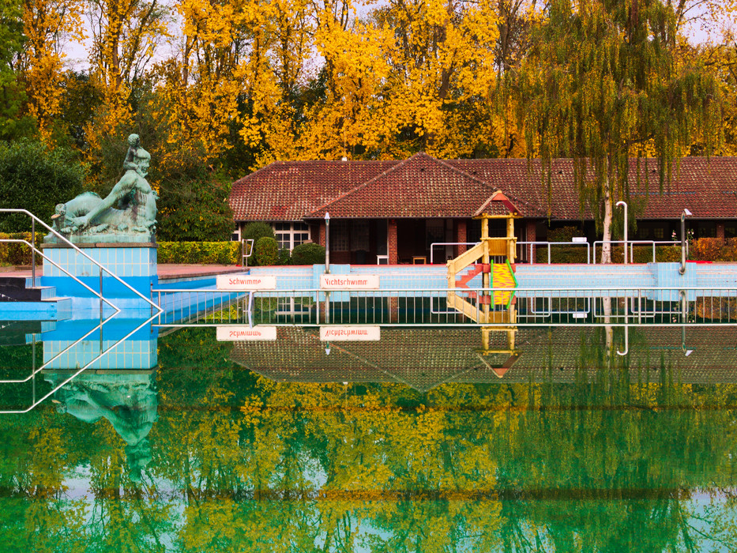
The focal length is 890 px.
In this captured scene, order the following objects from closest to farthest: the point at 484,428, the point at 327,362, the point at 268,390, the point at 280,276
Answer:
the point at 484,428, the point at 268,390, the point at 327,362, the point at 280,276

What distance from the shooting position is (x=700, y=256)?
33.1m

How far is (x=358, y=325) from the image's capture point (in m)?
14.8

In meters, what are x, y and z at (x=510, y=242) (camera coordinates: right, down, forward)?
(3.65, -0.90, 23.58)

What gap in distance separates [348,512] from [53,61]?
33.6 metres

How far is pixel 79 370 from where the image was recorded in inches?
377

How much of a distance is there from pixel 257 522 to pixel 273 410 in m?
2.90

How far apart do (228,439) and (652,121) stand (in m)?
24.8

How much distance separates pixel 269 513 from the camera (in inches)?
191

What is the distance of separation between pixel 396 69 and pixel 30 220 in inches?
739

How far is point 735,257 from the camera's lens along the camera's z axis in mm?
33217

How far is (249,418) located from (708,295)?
1939 cm

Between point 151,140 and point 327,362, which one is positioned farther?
point 151,140

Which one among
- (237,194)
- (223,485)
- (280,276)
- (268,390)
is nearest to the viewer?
(223,485)

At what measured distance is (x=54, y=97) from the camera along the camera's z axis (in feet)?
114

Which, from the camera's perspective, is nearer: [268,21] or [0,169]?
[0,169]

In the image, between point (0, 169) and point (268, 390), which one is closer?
point (268, 390)

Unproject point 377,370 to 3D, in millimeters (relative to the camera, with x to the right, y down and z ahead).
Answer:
(85, 1030, 9911)

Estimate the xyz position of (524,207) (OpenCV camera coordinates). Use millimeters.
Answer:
(5803, -2601, 34105)

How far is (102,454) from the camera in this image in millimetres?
5994

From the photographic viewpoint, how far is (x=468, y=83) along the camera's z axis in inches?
1497

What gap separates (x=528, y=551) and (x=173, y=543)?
1.74 m

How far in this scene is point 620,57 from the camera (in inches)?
1115
